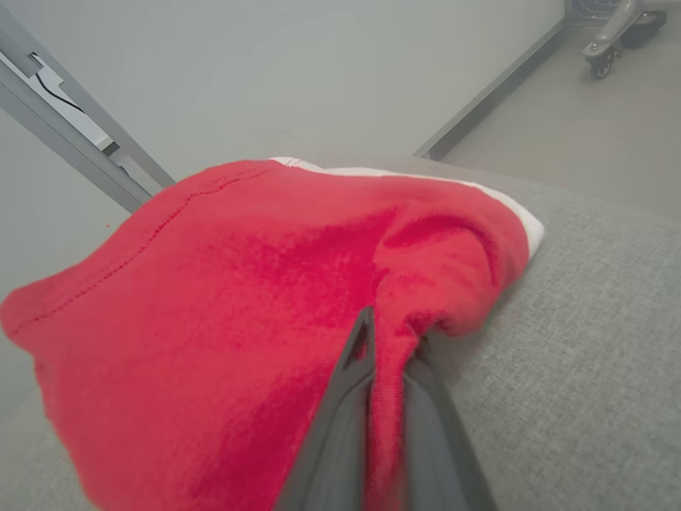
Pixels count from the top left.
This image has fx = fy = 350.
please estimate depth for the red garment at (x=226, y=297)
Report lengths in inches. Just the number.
4
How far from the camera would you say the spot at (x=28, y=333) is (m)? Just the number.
0.11
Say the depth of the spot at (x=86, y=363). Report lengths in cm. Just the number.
10
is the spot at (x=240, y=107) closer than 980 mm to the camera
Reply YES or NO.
YES
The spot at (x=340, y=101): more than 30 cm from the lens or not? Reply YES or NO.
YES
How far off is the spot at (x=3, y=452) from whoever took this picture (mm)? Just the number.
199
